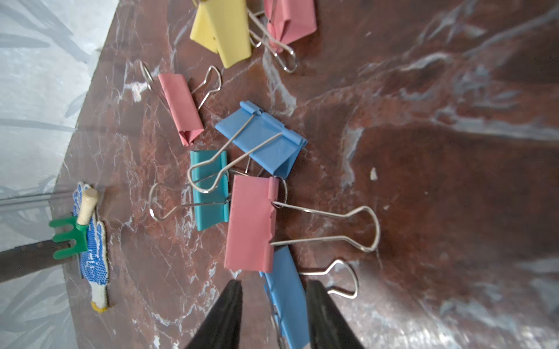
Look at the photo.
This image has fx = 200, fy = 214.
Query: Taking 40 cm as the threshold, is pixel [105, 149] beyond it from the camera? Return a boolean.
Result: false
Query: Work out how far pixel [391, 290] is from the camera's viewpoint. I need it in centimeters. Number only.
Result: 9.7
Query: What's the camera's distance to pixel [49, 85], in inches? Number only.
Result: 12.9
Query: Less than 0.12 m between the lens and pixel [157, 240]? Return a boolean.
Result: false
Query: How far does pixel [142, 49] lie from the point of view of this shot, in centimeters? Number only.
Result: 20.9
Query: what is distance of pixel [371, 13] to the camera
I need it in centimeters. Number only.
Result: 9.1
